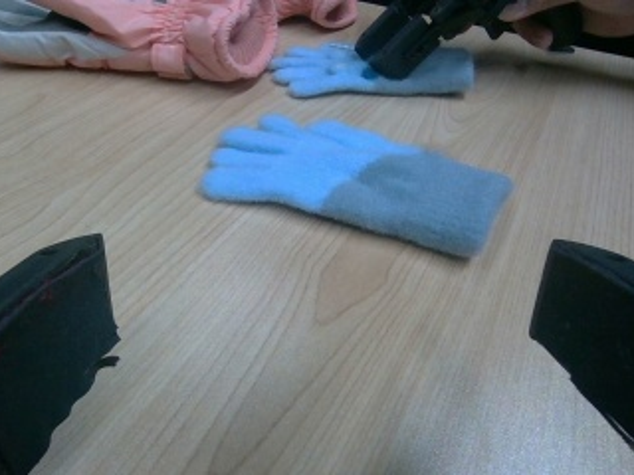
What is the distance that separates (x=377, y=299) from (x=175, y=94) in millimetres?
189

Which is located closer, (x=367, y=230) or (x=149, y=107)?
(x=367, y=230)

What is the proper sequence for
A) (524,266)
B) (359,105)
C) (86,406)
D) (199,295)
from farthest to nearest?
(359,105), (524,266), (199,295), (86,406)

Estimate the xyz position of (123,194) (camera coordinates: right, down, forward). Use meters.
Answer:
(-0.087, -0.019, 0.186)

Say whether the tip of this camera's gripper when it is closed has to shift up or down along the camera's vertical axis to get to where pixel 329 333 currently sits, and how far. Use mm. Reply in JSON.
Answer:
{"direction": "down", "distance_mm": 26}

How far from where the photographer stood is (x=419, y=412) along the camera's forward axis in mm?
128

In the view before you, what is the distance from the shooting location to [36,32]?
0.824 ft

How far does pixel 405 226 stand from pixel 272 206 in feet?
0.189

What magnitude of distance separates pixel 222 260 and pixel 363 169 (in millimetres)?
74

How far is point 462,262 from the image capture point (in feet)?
0.580

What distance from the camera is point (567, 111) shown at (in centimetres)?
29.0

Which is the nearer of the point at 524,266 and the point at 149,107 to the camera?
the point at 524,266

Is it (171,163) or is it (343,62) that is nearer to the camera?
(171,163)

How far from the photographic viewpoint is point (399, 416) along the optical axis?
0.126 meters

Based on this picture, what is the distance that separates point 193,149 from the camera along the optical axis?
8.57 inches

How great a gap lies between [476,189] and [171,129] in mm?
159

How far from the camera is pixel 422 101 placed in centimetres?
28.1

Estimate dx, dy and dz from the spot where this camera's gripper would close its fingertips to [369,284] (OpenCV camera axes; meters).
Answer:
(0.019, 0.011, 0.049)

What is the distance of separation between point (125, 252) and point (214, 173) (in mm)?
56

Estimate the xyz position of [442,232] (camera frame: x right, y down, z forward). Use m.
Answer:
(0.048, -0.002, 0.170)

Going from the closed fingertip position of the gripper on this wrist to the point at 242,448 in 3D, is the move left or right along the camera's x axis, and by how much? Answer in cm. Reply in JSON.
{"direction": "left", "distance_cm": 2.1}

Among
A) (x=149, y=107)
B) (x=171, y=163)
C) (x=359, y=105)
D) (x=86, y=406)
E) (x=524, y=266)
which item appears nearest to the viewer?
(x=86, y=406)

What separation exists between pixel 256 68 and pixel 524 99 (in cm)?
17.9

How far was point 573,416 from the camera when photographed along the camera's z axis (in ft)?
0.435

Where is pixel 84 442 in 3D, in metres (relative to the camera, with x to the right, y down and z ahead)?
(-0.063, 0.055, 0.110)

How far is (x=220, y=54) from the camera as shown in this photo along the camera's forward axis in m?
0.242

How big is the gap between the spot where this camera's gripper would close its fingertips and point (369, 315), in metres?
0.047
